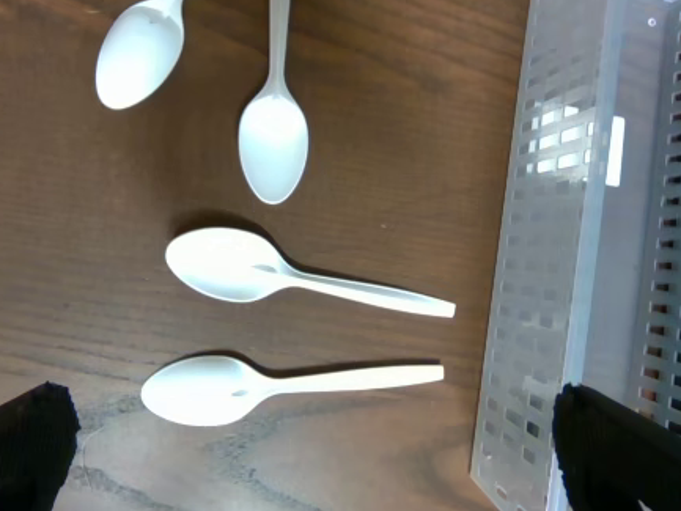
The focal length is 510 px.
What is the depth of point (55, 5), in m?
0.258
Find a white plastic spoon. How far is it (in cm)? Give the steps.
Position in the image: (142, 44)
Edge pixels: (126, 10), (182, 38)
Size in the image = √((182 − 126)² + (38 − 10)²) = 63 px
Physical size ≈ 3.1 cm
Distance = focal length × physical size / size in the image = 510 × 3.1 / 63 = 25.1 cm
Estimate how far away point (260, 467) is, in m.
0.280
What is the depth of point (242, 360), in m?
0.278
